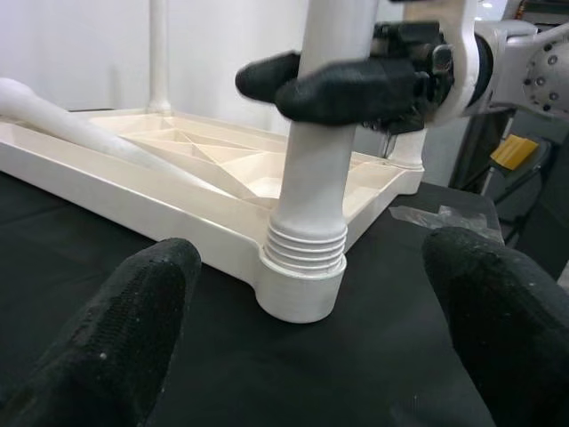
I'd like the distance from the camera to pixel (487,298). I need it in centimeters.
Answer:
Looks like 7.2 centimeters.
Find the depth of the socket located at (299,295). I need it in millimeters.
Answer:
Around 209 millimeters.
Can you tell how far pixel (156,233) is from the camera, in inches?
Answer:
It's 10.4 inches away.
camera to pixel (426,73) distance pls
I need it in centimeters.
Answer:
I'd estimate 17.6 centimeters.
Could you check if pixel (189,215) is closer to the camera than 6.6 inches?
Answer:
No
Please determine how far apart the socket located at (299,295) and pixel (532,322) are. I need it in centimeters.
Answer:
I get 15.4 centimeters.
